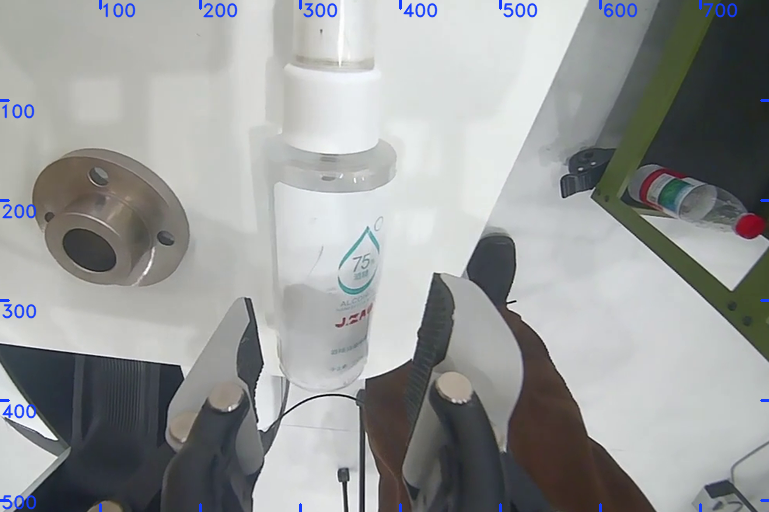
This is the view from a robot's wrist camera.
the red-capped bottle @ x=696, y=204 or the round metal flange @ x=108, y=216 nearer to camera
the round metal flange

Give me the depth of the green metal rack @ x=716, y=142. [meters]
0.569m

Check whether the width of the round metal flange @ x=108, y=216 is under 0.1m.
yes

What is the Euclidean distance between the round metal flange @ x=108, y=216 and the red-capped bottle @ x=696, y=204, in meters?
0.786m

